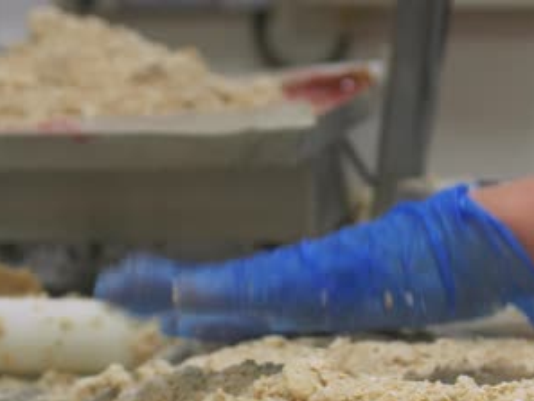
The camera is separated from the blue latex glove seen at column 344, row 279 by 90.2 centimeters.
